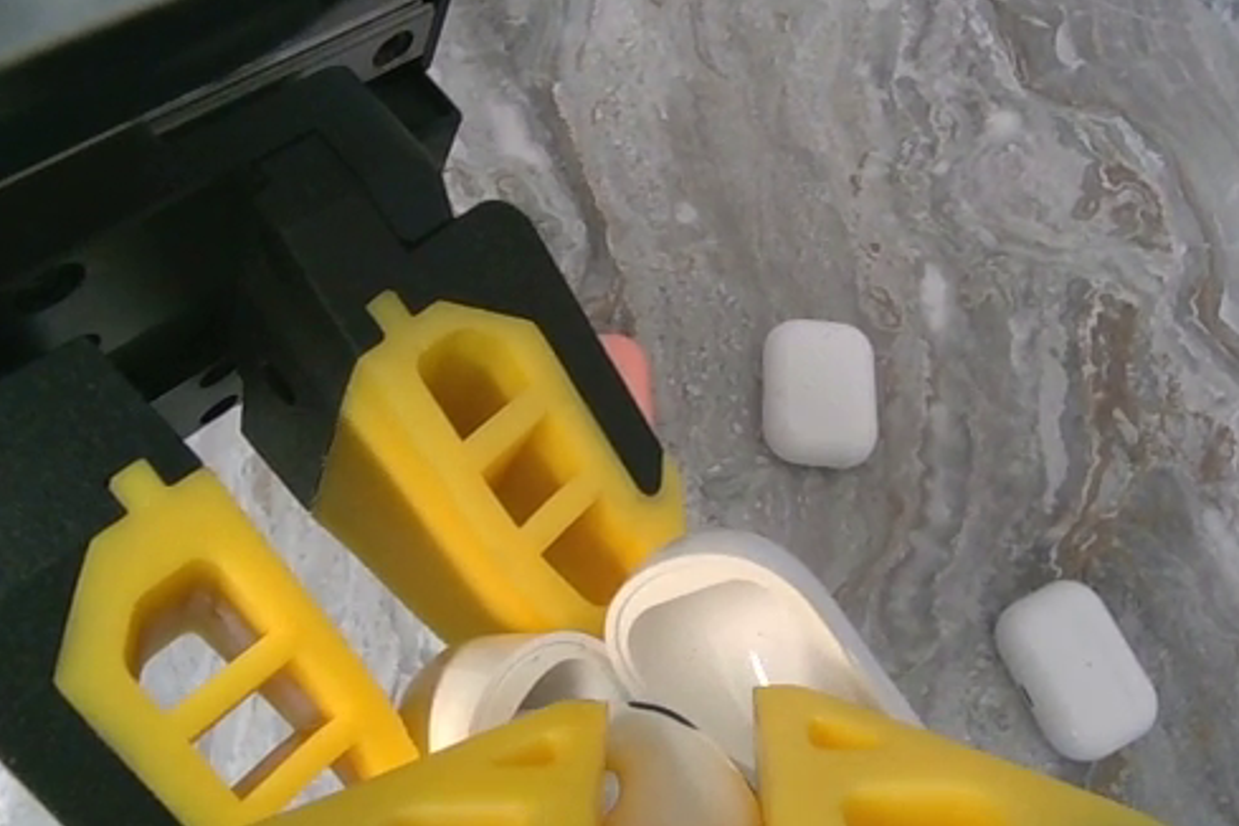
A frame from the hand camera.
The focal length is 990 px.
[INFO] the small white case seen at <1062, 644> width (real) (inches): 1.6
